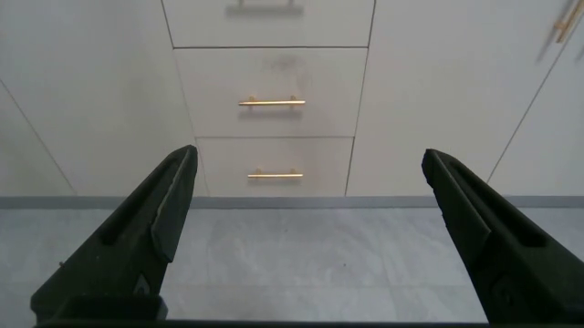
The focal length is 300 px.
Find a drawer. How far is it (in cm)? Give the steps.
Position in the image: (225, 74)
Edges: (184, 92), (359, 92)
Size in pixels = 359 - 184 = 175 px
Physical size ≈ 38.9 cm
Distance from the camera = focal length * physical size / size in pixels = 300 * 38.9 / 175 = 66.7 cm
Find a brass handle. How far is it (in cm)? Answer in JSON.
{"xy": [564, 26], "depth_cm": 57.9}
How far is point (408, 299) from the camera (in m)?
0.743
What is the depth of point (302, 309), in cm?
73.5
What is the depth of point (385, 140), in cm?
74.4
